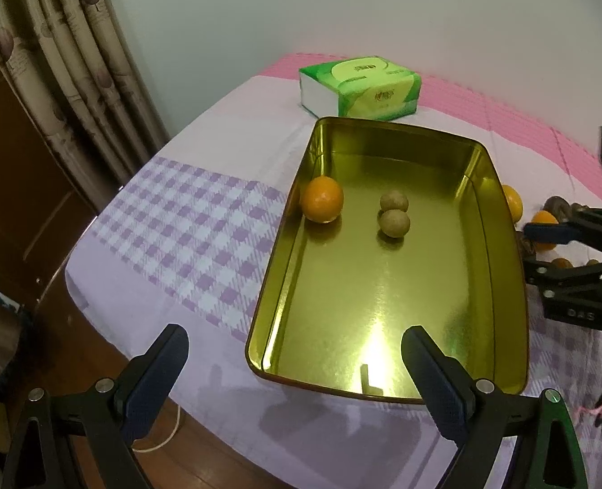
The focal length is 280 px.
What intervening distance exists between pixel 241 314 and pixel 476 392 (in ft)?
0.571

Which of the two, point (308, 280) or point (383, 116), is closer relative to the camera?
point (308, 280)

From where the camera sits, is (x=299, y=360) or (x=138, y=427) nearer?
(x=138, y=427)

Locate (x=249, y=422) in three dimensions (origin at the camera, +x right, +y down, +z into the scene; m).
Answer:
(-0.035, 0.125, 0.163)

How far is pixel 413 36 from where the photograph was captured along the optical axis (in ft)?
1.209

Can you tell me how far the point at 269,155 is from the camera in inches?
11.87

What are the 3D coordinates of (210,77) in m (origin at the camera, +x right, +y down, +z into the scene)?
(-0.262, -0.491, 0.673)

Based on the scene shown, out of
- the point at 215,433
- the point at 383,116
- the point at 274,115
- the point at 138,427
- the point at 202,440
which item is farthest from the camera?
the point at 202,440

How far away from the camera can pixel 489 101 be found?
36.4 centimetres

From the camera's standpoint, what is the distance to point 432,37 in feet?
1.149

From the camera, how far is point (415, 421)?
149 millimetres

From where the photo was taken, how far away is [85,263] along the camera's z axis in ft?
0.808

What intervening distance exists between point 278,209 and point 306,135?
0.121 m

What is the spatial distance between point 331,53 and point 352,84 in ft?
1.007

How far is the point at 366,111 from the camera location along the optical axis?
296mm

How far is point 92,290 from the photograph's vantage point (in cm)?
22.7

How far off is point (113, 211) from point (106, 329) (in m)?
0.150

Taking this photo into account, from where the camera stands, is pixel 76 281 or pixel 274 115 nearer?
pixel 76 281

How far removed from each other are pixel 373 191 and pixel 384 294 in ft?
0.342

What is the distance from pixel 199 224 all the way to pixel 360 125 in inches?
7.36

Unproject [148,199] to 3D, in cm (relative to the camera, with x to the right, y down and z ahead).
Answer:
(-17.8, -5.4, 28.7)

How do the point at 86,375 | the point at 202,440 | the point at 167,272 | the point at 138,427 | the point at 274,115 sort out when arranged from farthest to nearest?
the point at 86,375 → the point at 202,440 → the point at 274,115 → the point at 167,272 → the point at 138,427

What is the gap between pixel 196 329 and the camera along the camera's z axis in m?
0.200
